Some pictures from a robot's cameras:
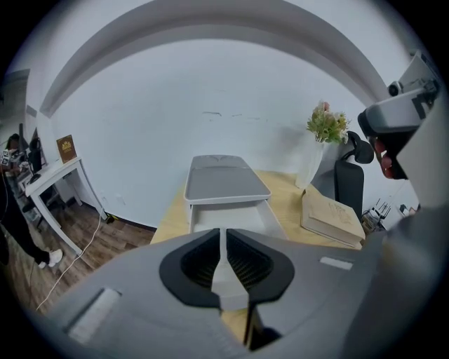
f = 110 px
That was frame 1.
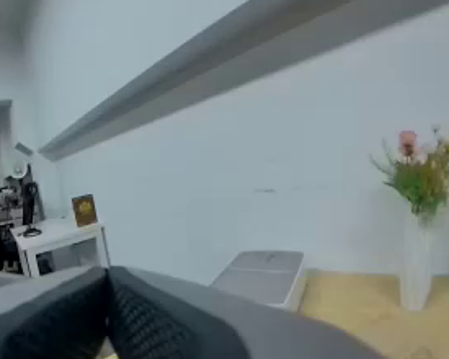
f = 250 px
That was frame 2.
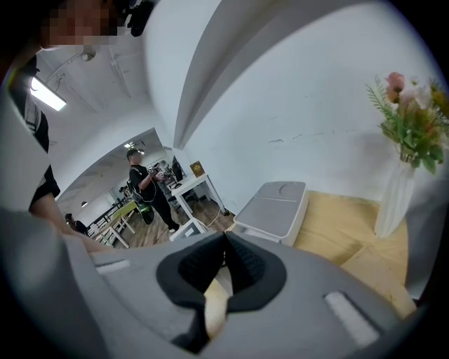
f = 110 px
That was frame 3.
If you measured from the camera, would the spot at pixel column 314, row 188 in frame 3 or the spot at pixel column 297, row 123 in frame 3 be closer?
the spot at pixel column 297, row 123 in frame 3

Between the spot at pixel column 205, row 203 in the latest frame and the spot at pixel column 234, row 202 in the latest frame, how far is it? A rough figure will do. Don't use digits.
one thousand four hundred fifty-one millimetres

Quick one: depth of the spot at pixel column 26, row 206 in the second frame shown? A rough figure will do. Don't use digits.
two thousand one hundred five millimetres

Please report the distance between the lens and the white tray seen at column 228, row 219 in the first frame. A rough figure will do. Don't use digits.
two hundred fifty-five millimetres

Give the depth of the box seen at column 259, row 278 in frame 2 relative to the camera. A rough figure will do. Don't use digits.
six hundred seventy-seven millimetres

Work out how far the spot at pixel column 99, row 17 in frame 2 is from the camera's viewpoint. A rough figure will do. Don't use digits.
nine hundred sixty-six millimetres

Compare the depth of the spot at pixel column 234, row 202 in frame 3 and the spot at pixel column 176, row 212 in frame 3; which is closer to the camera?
the spot at pixel column 234, row 202 in frame 3

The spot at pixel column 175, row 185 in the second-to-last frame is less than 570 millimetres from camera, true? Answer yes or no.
no

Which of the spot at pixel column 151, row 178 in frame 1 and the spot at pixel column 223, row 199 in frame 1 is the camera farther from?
the spot at pixel column 151, row 178 in frame 1

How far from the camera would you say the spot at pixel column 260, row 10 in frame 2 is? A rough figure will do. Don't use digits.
six hundred sixty-six millimetres

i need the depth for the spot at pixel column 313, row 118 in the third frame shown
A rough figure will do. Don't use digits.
two hundred seventy millimetres

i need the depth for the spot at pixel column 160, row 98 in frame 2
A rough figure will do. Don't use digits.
one thousand eighty-nine millimetres

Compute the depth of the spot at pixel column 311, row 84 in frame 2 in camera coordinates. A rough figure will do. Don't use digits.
seven hundred thirty-one millimetres

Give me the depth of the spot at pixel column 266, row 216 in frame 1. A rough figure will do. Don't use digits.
two hundred thirty-six millimetres

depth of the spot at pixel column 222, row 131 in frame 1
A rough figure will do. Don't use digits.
four hundred fifty-nine millimetres

